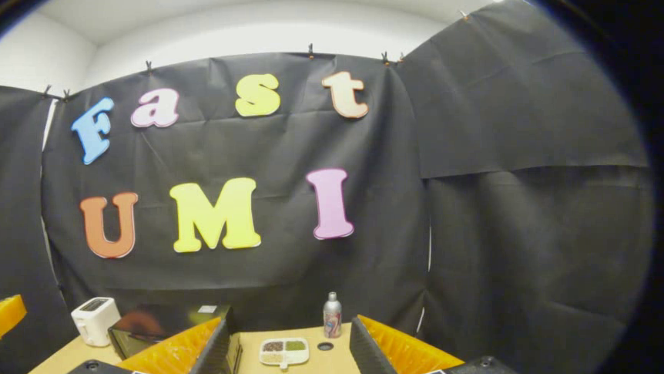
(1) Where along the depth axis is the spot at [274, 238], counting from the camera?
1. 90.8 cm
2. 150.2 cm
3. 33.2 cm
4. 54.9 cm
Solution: 1.
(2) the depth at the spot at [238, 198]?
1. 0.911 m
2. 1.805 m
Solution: 1.
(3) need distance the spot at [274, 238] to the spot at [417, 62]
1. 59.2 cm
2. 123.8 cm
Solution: 2.
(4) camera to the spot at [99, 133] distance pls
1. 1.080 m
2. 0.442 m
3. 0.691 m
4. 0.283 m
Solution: 3.
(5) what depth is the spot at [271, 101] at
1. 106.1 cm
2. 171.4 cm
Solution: 1.
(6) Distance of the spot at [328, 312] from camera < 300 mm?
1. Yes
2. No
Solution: 2.
